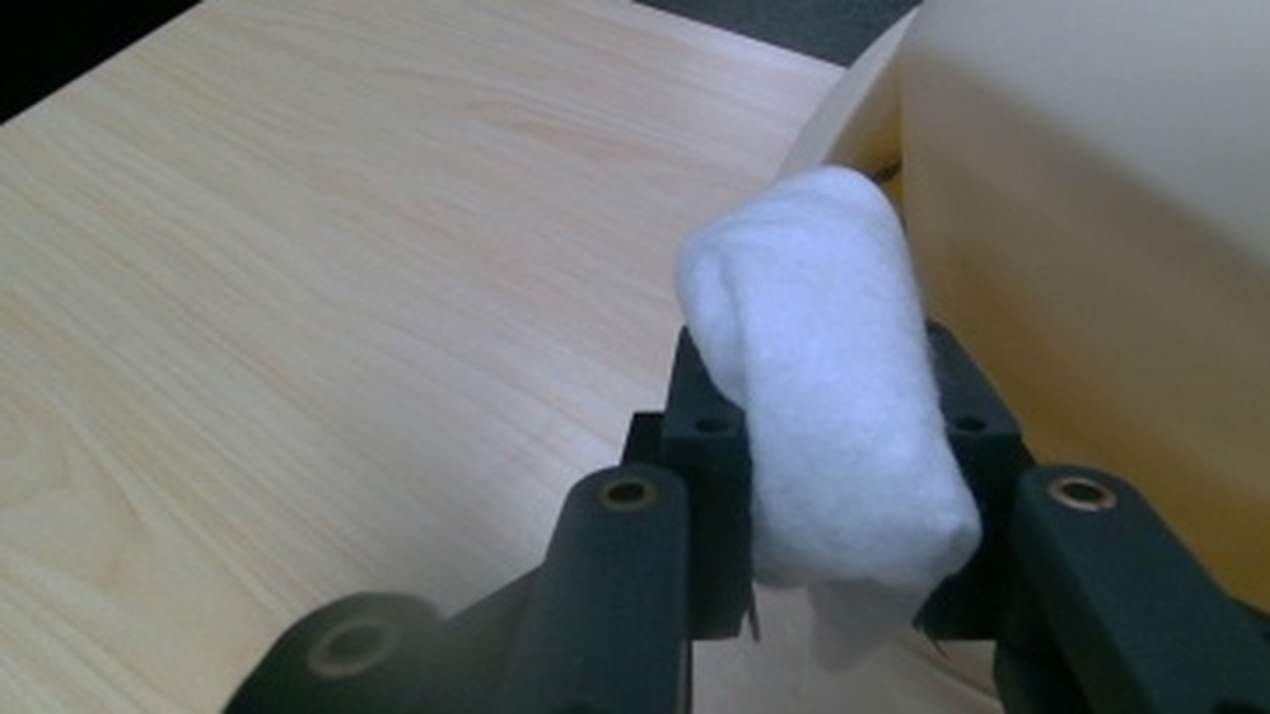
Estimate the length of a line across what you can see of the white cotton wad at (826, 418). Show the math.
True span ~ 2.1 cm
Edge pixels: (749, 439), (935, 389)
Span in the image = sqrt((935 - 749)**2 + (439 - 389)**2) = 193 px
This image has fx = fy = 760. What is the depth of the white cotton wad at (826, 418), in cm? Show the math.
Distance from the camera = focal length * true span / span in the image = 760 * 2.1 / 193 = 8.3 cm
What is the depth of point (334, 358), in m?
0.31
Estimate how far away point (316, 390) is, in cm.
29.9
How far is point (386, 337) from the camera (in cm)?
31.2
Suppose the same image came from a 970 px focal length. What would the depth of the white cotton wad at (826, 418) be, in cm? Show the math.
Distance from the camera = focal length * true span / span in the image = 970 * 2.1 / 193 = 10.6 cm
